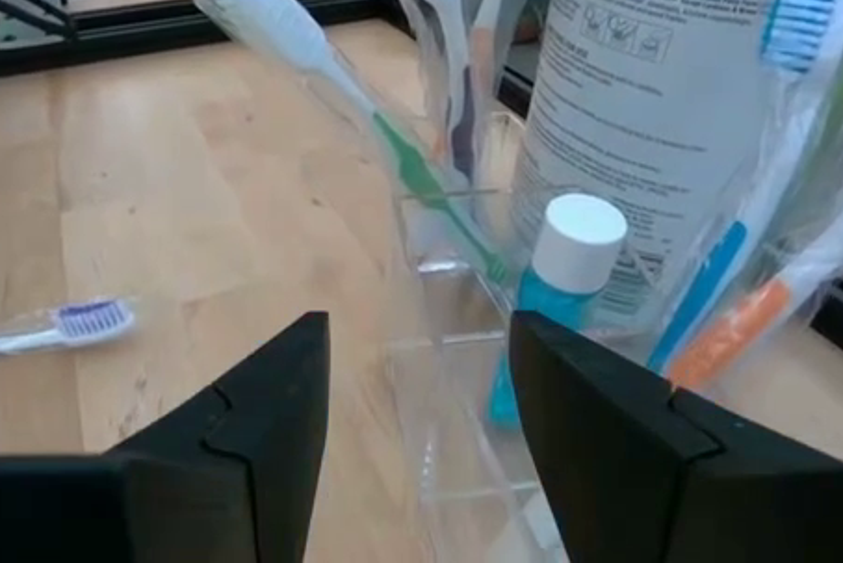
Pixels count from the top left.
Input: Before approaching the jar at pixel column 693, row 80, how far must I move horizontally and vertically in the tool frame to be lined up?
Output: right 3.5in / up 1.4in
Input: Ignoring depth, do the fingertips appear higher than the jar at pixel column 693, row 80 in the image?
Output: no
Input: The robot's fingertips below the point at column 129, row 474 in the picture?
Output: no
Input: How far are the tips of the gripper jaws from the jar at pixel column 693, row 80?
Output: 5.2in
